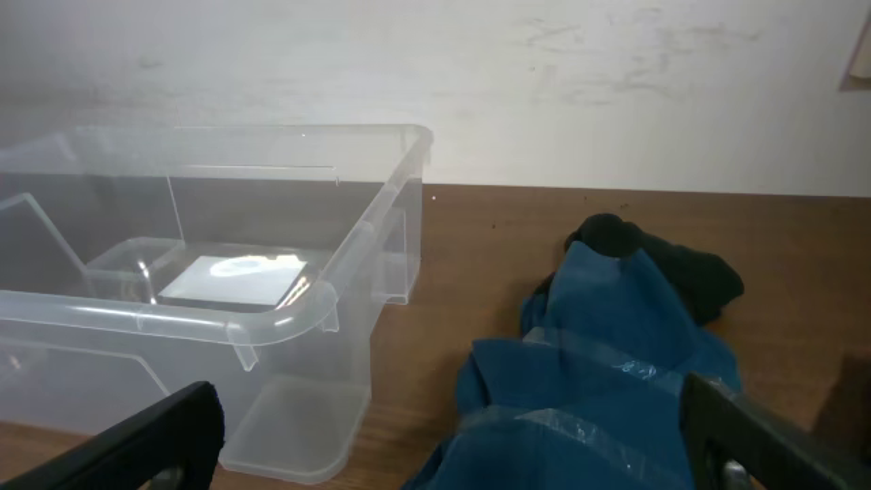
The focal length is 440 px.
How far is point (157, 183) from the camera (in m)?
0.469
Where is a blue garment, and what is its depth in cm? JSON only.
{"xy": [566, 392], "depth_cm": 22.3}
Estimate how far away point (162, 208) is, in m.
0.486
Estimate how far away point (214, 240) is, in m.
0.496
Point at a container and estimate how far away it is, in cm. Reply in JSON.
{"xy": [210, 245], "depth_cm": 49.9}
